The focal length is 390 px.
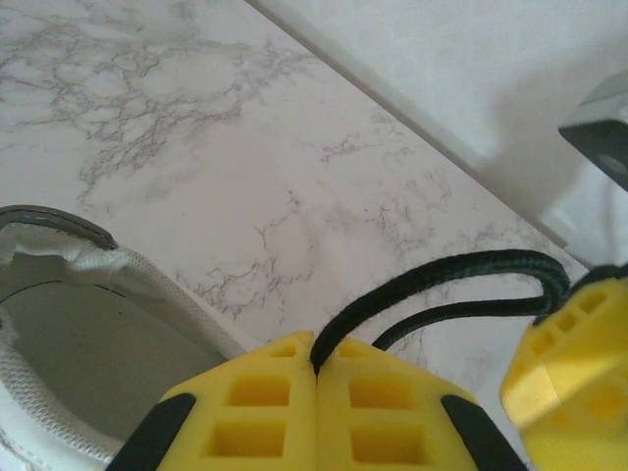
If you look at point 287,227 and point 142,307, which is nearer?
point 142,307

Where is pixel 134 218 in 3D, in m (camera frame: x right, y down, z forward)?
(-0.098, -0.009, 0.210)

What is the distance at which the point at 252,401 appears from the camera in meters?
0.072

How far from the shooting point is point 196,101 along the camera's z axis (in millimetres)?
307

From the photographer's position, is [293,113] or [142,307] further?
[293,113]

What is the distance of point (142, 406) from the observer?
0.147 metres

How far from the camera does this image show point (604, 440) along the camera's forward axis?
0.337ft

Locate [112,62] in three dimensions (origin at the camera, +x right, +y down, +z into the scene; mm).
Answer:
(-152, -130, 288)

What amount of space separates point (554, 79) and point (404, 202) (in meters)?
0.265

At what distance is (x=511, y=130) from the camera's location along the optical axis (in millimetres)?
497

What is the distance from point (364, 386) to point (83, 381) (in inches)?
4.86

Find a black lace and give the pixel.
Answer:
(442, 280)

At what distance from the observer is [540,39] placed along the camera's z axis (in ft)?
1.435

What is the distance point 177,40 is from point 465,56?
344 millimetres

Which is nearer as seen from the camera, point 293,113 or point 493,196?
point 293,113

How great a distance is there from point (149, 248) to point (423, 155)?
0.353 meters

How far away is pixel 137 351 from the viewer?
0.153 metres

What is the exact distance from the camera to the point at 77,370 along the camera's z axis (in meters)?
0.144
